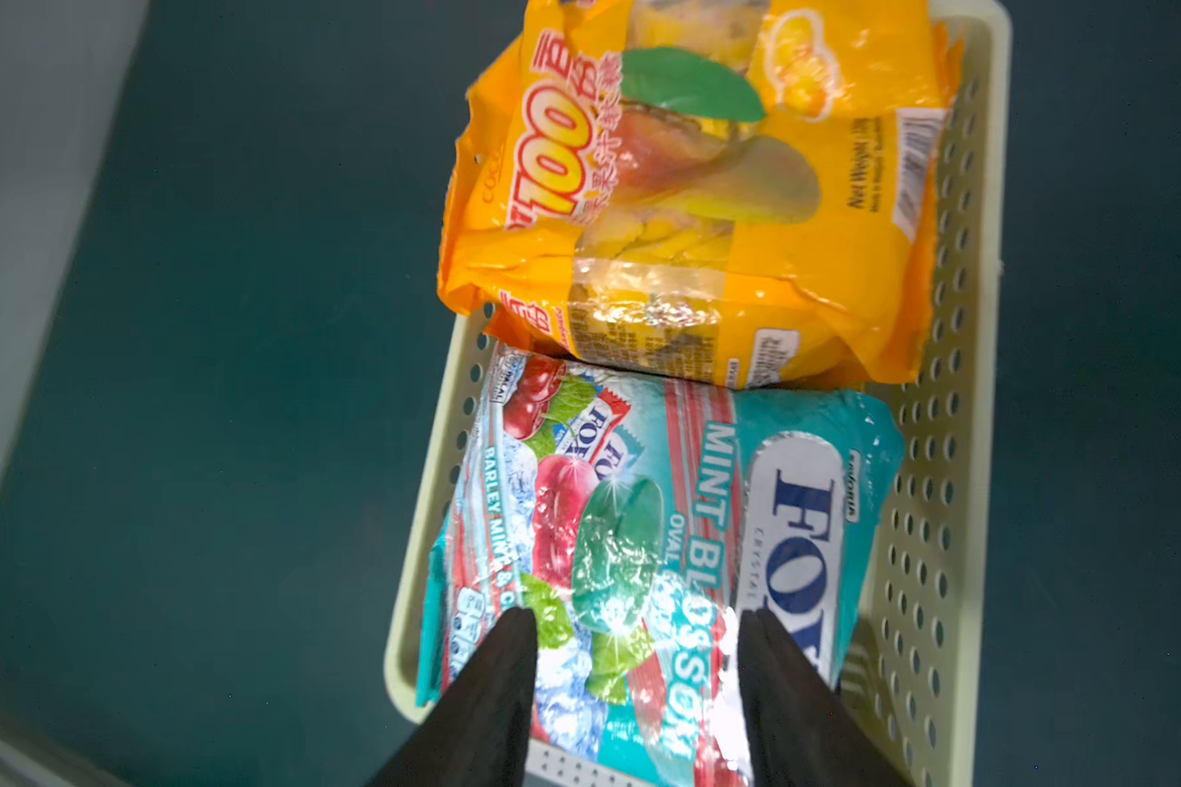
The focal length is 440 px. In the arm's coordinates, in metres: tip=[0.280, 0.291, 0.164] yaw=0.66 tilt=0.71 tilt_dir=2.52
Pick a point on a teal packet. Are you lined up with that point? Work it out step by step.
Teal packet: pixel (632, 505)
Going straight down, the gripper lands at: (666, 588)
Gap right in the image ≈ -0.011 m
Gap up in the image ≈ 0.024 m
Image right, in the arm's axes = (cos(yaw), sin(yaw)) = (cos(0.66), sin(0.66)) = (0.790, 0.613)
Image up, in the arm's axes = (-sin(yaw), cos(yaw)) = (-0.613, 0.790)
Move = gap right × image right + gap up × image up = -0.011 × (0.790, 0.613) + 0.024 × (-0.613, 0.790) = (-0.023, 0.012) m
New position = tip + move = (0.280, 0.291) + (-0.023, 0.012) = (0.257, 0.303) m
Distance to move = √((-0.023)² + 0.012²) = 0.026 m
Lined up (within 0.02 m)? 0.026 ≥ 0.02, so no
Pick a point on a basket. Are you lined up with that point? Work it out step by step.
Basket: pixel (939, 477)
Going straight down, the gripper lands at: (666, 588)
Gap right in the image ≈ 0.099 m
Gap up in the image ≈ 0.033 m
Image right, in the arm's axes = (cos(yaw), sin(yaw)) = (cos(0.66), sin(0.66)) = (0.790, 0.613)
Image up, in the arm's axes = (-sin(yaw), cos(yaw)) = (-0.613, 0.790)
Move = gap right × image right + gap up × image up = 0.099 × (0.790, 0.613) + 0.033 × (-0.613, 0.790) = (0.058, 0.087) m
New position = tip + move = (0.280, 0.291) + (0.058, 0.087) = (0.338, 0.378) m
Distance to move = √(0.058² + 0.087²) = 0.105 m
Lined up (within 0.02 m)? 0.105 ≥ 0.02, so no
